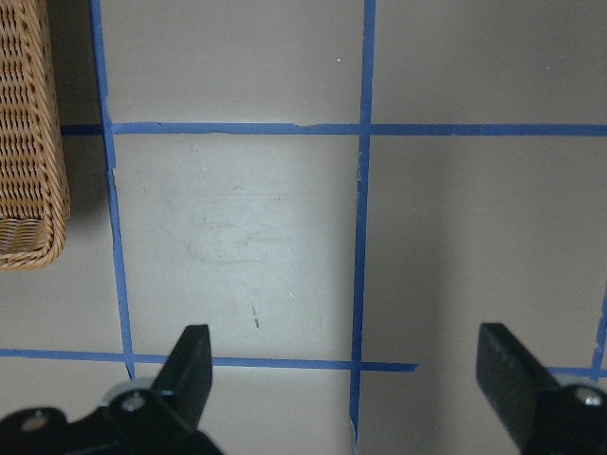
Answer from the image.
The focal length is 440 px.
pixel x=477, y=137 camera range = 40.5 cm.
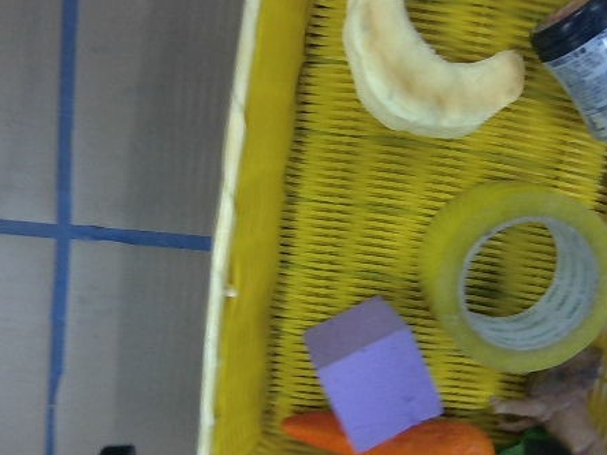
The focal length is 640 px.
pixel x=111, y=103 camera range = 40.3 cm.
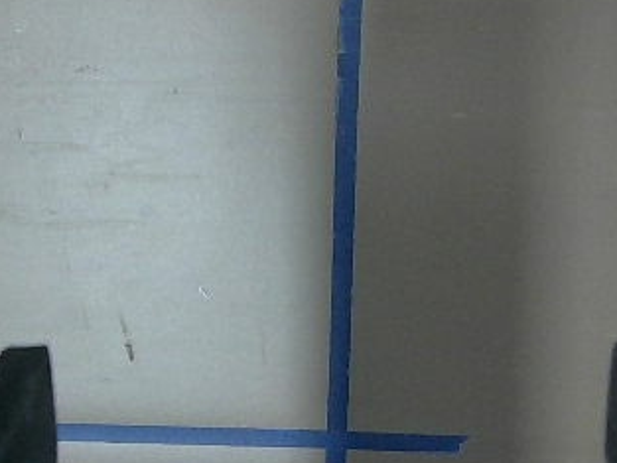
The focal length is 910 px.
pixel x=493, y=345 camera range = 45.2 cm.
